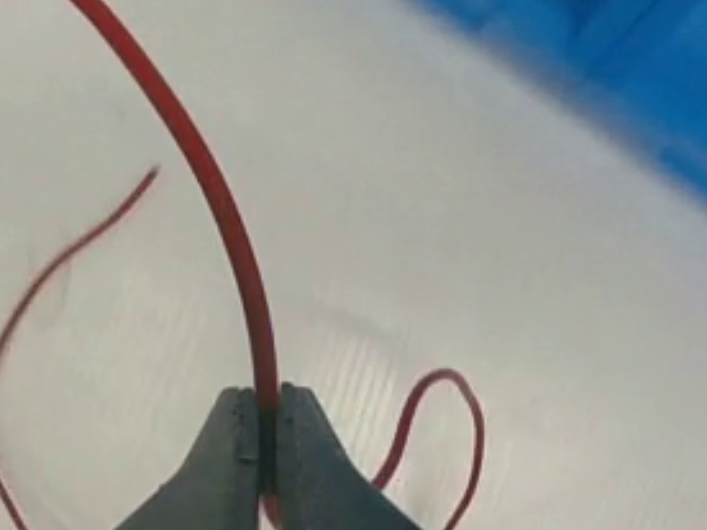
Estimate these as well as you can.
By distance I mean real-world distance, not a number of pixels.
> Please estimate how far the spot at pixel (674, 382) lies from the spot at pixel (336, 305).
around 14.8 cm
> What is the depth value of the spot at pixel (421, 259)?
around 42.8 cm
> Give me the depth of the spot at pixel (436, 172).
around 43.1 cm
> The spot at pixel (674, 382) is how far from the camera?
around 43.6 cm
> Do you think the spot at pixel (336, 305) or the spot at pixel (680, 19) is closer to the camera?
the spot at pixel (680, 19)
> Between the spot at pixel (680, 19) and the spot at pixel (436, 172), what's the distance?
around 11.8 cm
